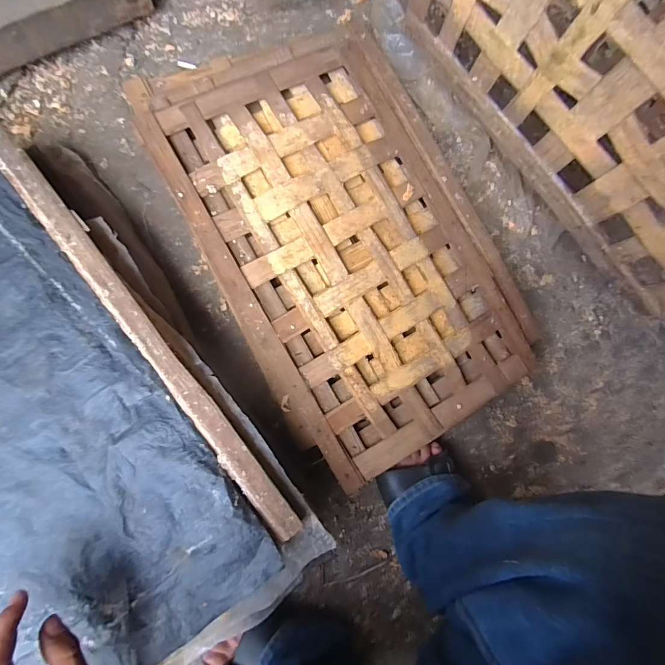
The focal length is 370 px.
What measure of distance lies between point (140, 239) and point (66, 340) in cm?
17.6

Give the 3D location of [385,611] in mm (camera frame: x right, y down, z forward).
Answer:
(74, 388, 524)

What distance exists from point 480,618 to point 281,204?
0.456m

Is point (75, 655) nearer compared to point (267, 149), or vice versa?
point (75, 655)

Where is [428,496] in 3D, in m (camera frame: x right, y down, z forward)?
(0.119, 0.203, 0.464)

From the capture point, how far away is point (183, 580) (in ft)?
1.221

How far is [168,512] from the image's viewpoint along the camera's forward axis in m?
0.373

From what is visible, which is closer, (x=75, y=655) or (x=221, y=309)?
(x=75, y=655)

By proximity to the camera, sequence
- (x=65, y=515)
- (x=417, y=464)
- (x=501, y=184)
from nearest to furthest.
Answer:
(x=65, y=515) → (x=417, y=464) → (x=501, y=184)

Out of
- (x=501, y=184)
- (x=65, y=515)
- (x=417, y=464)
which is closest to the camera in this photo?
(x=65, y=515)

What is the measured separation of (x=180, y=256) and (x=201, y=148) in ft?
0.463

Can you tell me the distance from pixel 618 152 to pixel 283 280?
40.3cm

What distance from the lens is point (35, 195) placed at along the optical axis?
0.384 meters

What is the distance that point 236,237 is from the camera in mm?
470

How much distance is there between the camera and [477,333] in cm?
52.0

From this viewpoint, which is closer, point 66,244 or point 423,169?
point 66,244

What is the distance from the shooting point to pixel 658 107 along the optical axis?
0.349 m

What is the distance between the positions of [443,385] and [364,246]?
0.216 meters

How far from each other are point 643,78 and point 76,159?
2.035ft

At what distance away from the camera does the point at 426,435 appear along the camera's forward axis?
1.617 ft

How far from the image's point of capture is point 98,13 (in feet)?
1.541

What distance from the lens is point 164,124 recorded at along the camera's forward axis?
0.463m

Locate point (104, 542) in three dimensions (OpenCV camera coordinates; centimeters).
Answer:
(-22.0, 20.3, 36.4)
